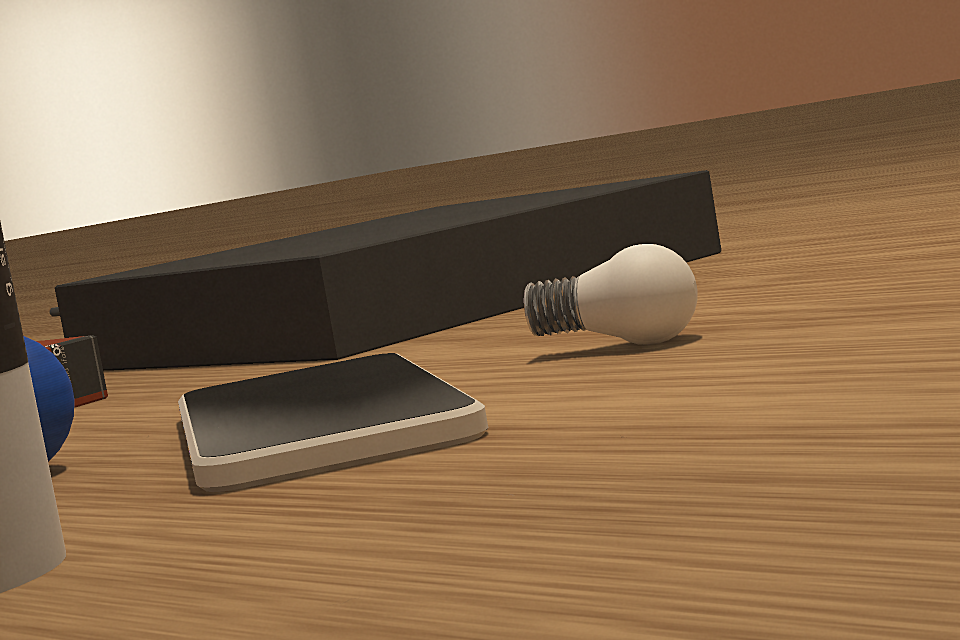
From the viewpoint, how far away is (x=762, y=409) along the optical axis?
0.378 meters

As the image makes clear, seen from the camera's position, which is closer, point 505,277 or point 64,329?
point 505,277

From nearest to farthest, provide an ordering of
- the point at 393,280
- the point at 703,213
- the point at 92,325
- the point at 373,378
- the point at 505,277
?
the point at 373,378 → the point at 393,280 → the point at 505,277 → the point at 92,325 → the point at 703,213

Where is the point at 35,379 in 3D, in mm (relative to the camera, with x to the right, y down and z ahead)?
(-116, 15, 449)

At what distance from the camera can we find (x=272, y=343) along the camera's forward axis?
635mm

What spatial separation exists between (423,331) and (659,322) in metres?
0.160

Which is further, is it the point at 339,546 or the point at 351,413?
the point at 351,413

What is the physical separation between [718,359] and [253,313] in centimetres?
23.2

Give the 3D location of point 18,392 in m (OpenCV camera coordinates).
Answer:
(-0.090, 0.014, 0.335)

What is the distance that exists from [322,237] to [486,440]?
0.368m

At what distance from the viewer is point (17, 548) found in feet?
1.077

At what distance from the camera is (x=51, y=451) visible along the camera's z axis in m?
0.458

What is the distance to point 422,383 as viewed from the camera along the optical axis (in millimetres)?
452

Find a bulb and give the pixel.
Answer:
(618, 298)

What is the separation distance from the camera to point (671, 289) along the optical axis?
497mm

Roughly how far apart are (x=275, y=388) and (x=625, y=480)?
0.187 m

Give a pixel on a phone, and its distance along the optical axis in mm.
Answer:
(322,420), 417 mm

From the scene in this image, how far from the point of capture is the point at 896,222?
0.775 m

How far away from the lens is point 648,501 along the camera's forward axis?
0.308 metres
